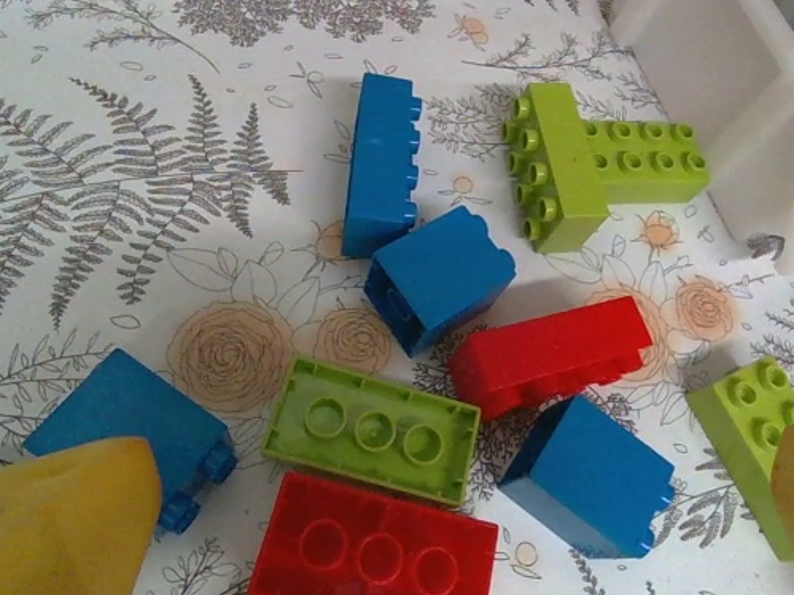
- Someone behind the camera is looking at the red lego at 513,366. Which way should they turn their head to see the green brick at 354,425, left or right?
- left
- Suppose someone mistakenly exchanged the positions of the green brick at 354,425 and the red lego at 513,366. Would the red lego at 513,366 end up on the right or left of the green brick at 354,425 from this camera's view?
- left
